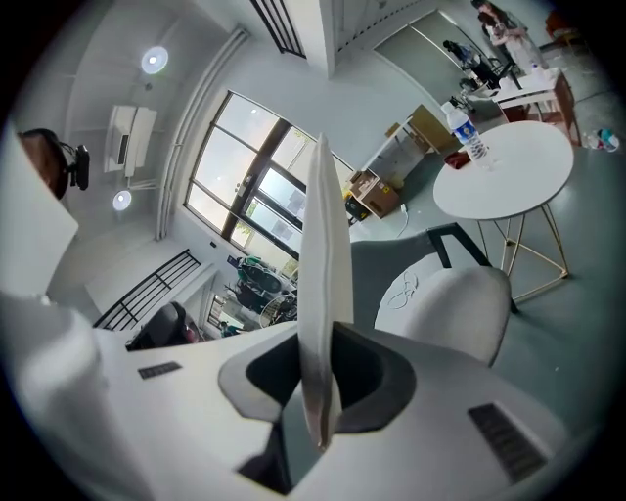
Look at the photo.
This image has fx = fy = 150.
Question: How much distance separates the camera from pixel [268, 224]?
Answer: 352.9 centimeters

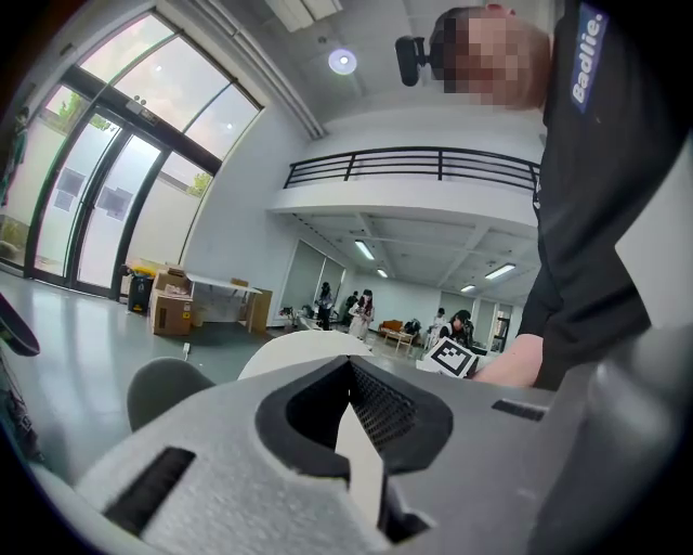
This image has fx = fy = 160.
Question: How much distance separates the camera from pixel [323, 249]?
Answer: 497.7 centimeters

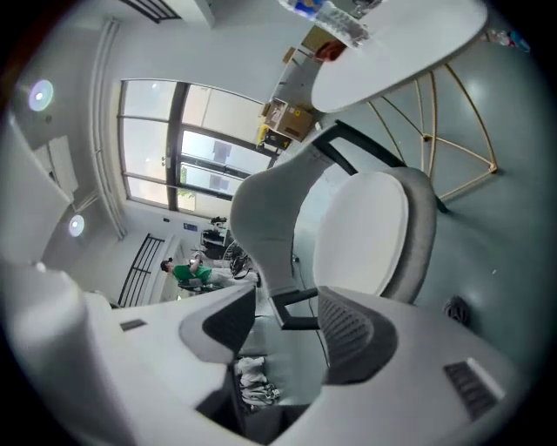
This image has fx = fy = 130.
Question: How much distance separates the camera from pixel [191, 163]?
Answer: 263.3 centimeters

